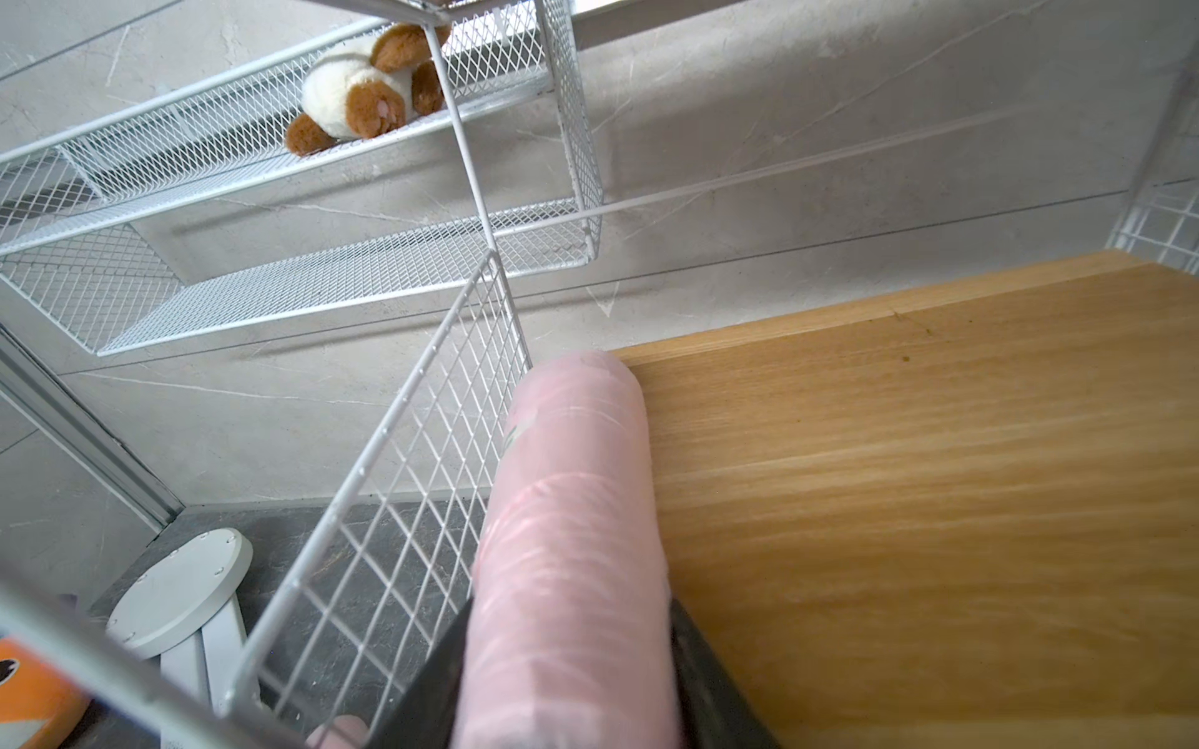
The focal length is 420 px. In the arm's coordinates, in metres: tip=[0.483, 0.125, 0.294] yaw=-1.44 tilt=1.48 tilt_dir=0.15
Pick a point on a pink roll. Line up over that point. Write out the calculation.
Pink roll: at (568, 675)
Where the gripper would land: (579, 614)
Error right in the image ≈ 0.003 m
Error up in the image ≈ -0.022 m
Image right, in the arm's axes = (cos(yaw), sin(yaw)) = (cos(-1.44), sin(-1.44)) = (0.130, -0.991)
Image up, in the arm's axes = (-sin(yaw), cos(yaw)) = (0.991, 0.130)
Move = error right * image right + error up * image up = 0.003 * (0.130, -0.991) + (-0.022) * (0.991, 0.130) = (-0.021, -0.006) m
Goal = tip + move = (0.483, 0.125) + (-0.021, -0.006) = (0.462, 0.119) m
Length of the move = sqrt((-0.021)^2 + (-0.006)^2) = 0.022 m
Already lined up (within 0.02 m)? 0.022 >= 0.02, so no
